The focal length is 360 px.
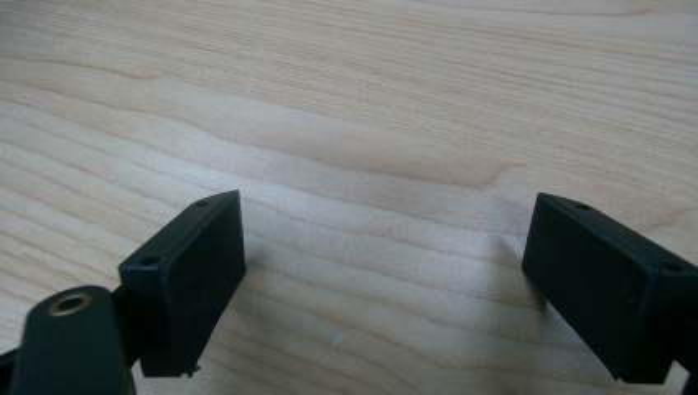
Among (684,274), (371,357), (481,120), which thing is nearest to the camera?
(684,274)

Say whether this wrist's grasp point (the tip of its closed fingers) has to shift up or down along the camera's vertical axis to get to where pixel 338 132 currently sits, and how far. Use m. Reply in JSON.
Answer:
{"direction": "up", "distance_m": 0.033}

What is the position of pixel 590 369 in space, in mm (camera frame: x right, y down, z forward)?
(78, 56, 115)

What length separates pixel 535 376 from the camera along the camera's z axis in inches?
4.52

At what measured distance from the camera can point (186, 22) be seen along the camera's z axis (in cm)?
17.8

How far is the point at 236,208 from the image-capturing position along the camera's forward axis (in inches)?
3.74

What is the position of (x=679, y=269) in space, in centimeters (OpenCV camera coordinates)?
(5.8, 1.3, 6.3)

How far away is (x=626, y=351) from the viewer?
6.9 cm

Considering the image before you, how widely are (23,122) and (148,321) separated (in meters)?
0.155

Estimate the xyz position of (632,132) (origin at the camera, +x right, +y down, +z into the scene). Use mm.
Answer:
(112, -25, 140)

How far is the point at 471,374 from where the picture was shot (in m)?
0.116

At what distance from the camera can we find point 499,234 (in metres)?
0.131

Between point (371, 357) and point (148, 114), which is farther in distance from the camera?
point (148, 114)

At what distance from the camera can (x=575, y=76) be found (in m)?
0.152

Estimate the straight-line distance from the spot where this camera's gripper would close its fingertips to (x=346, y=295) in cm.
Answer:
3.3

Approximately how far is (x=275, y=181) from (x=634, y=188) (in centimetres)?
13.6

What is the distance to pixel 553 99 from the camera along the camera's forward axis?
149 millimetres

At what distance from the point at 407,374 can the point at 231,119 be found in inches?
4.80

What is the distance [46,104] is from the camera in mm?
165

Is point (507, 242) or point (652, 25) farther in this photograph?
point (652, 25)

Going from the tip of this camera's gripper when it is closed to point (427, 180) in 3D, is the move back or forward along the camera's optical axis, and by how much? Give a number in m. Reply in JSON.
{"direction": "forward", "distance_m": 0.027}

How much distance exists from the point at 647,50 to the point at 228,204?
7.34 inches

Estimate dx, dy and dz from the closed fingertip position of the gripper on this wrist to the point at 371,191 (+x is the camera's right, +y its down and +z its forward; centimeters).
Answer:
(0.0, -0.9, 2.7)

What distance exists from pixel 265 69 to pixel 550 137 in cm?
12.5

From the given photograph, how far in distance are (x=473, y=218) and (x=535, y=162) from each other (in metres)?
0.035

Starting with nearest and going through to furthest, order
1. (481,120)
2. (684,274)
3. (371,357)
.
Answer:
1. (684,274)
2. (371,357)
3. (481,120)

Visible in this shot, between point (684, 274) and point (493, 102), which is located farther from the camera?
point (493, 102)
